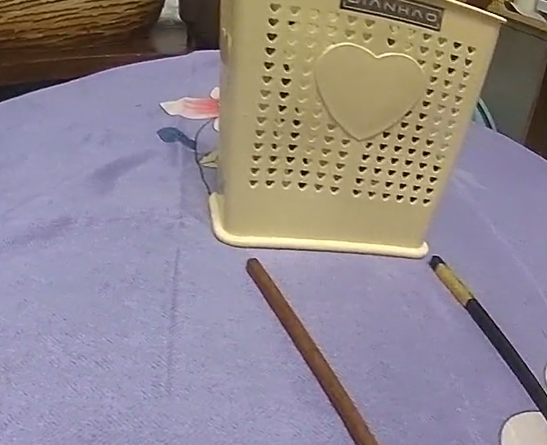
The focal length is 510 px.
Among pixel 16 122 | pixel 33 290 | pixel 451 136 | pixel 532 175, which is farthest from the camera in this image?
pixel 532 175

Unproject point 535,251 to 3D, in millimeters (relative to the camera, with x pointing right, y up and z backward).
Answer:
(205, -9, -358)

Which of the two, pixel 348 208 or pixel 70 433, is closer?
pixel 70 433

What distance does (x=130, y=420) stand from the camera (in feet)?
0.545

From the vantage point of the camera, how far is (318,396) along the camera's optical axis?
0.193 meters

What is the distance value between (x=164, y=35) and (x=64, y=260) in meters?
0.796

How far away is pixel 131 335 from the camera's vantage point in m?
0.205

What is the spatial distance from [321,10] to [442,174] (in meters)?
0.115

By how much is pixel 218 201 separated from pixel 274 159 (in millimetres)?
56

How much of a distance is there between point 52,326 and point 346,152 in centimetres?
17.0

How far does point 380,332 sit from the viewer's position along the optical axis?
237mm

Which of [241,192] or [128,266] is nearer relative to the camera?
[128,266]

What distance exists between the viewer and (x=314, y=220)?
284mm

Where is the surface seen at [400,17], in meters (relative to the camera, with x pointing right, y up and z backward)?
(0.064, 0.102, -0.228)

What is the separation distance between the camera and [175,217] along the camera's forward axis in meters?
0.295

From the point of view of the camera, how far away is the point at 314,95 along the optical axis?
24.4 cm

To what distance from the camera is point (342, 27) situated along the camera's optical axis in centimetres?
22.7

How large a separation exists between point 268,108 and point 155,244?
0.310ft

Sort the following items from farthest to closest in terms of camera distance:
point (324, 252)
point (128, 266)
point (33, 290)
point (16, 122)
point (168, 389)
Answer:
point (16, 122) > point (324, 252) > point (128, 266) > point (33, 290) > point (168, 389)

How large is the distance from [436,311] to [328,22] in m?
0.155

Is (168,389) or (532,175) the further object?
(532,175)

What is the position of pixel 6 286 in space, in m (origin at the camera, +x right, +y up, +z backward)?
(-0.129, -0.026, -0.219)

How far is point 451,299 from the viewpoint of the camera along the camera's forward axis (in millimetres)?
274
